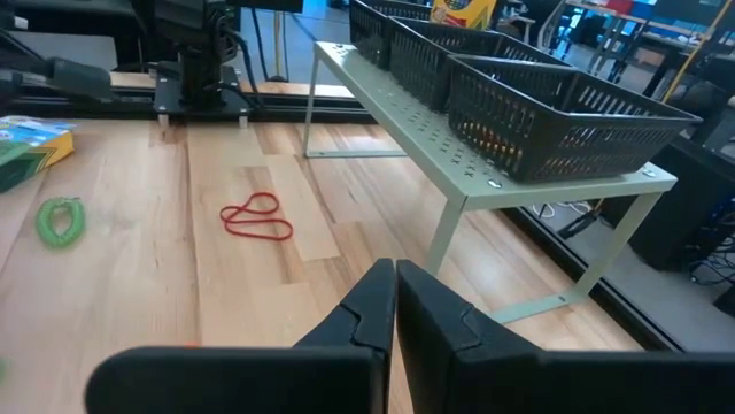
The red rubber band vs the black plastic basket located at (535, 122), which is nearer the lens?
black plastic basket
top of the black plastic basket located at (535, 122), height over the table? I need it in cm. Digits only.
20.7
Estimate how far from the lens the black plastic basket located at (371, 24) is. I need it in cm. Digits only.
39.4
